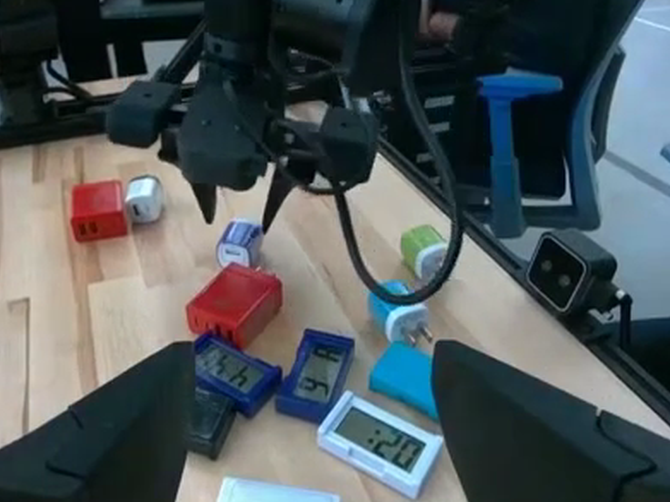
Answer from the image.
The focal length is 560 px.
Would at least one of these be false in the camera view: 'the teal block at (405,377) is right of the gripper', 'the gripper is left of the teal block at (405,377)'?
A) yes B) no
B
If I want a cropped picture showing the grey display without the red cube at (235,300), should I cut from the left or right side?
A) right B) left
B
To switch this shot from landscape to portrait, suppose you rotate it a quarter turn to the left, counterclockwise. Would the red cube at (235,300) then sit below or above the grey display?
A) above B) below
B
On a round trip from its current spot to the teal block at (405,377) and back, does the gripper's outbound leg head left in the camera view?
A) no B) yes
A
